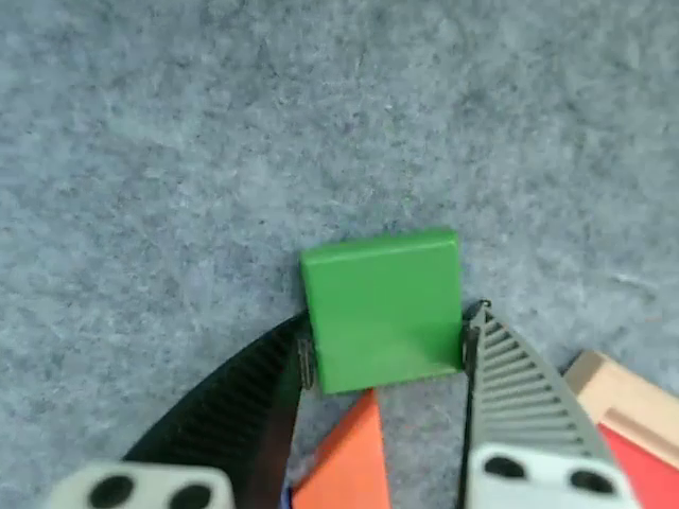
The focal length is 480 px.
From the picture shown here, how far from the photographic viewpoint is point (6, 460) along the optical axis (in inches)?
4.96

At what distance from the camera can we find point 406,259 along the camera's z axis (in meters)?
0.106

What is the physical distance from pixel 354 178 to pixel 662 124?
0.236 ft

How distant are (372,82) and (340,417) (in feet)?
0.275

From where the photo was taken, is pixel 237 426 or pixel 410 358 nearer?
pixel 237 426

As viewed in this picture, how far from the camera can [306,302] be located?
0.117 meters

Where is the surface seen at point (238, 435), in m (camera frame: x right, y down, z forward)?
(-0.018, 0.033, 0.087)

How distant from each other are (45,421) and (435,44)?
0.132 m

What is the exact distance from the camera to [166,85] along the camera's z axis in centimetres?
10.4

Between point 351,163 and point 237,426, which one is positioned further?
point 351,163

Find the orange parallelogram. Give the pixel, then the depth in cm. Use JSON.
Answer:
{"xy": [345, 457], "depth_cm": 12.0}

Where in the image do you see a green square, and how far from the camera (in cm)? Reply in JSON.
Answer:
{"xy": [382, 308], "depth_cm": 11.0}

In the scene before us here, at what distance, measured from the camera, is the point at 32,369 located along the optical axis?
120 mm

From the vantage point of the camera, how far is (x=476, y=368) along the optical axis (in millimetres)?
97

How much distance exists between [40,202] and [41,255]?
0.013 metres

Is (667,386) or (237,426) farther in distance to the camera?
(667,386)

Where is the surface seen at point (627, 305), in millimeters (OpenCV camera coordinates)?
(73, 13, 121)

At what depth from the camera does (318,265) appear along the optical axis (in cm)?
10.5

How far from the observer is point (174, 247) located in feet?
0.369
